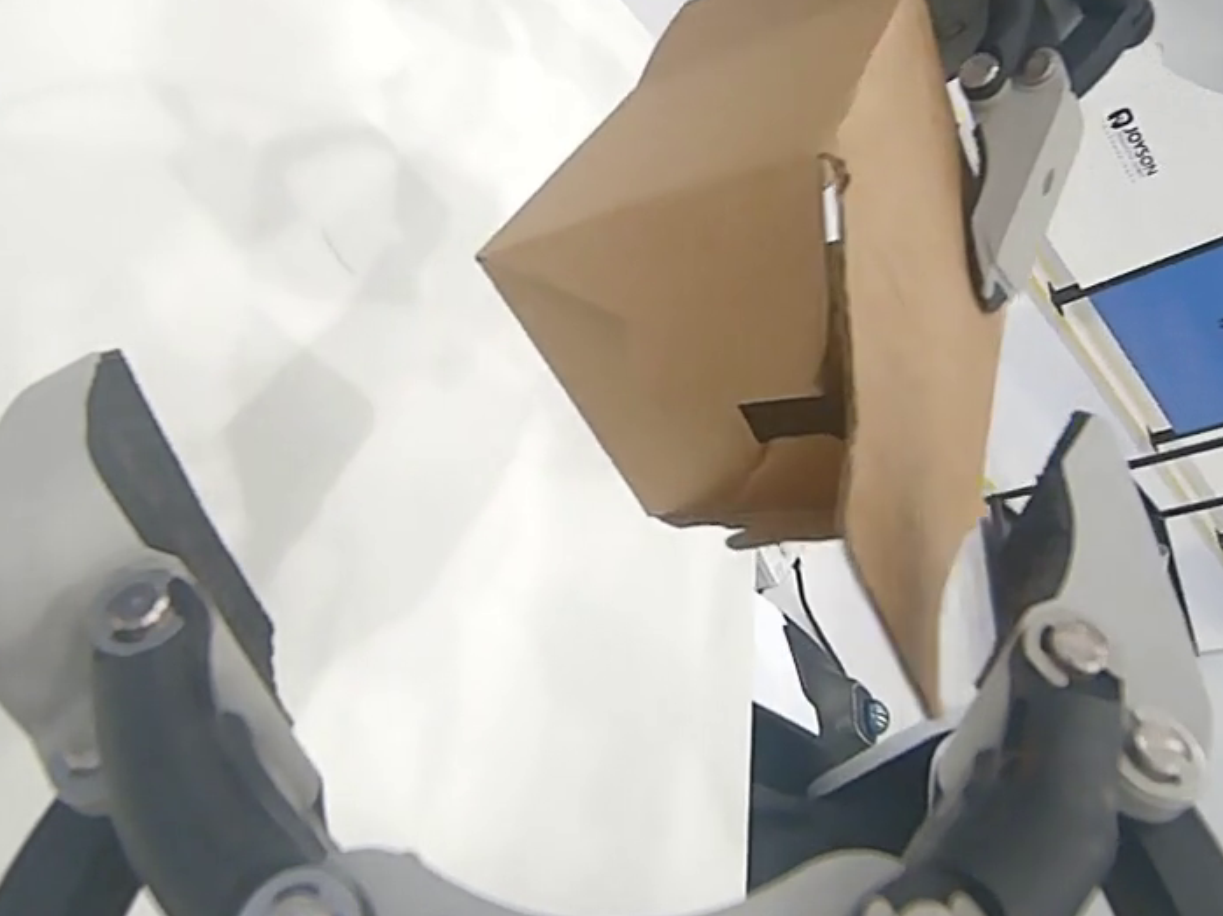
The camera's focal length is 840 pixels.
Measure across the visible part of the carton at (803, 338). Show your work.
Actual size ≈ 8.7 cm
Opposite edges: (572, 402), (976, 292)
Size in the image = sqrt((976 - 572)^2 + (402 - 292)^2) = 419 px
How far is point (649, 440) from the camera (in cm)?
18.0
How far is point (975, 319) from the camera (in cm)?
17.5
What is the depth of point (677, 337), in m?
0.15
